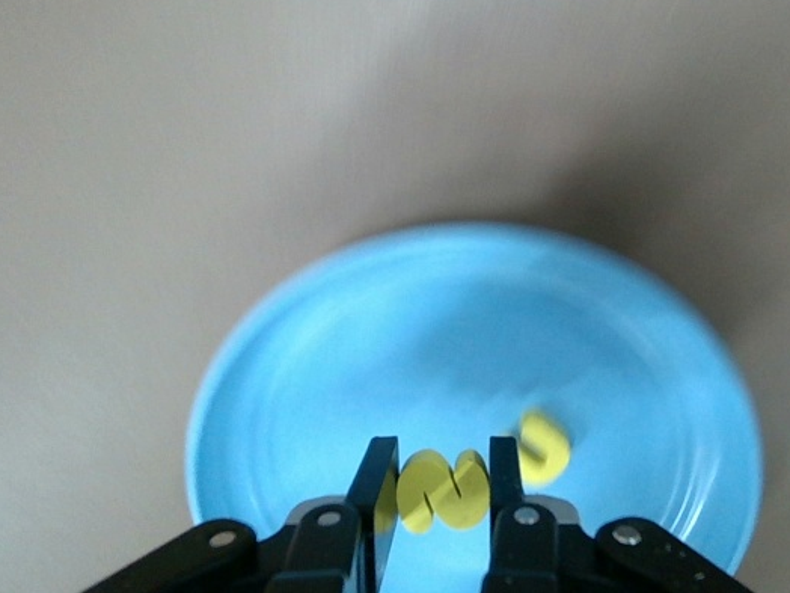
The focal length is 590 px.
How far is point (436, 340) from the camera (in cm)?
20.2
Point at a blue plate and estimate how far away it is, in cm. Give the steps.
Pixel: (424, 334)
Edge pixels: (211, 368), (750, 408)
Size in the image = sqrt((750 - 211)^2 + (408 - 368)^2) = 540 px
Real size ≈ 17.7 cm
Distance from the camera = focal length * real size / size in the image = 590 * 17.7 / 540 = 19.3 cm
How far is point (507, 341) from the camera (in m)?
0.201
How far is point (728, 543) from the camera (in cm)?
20.6
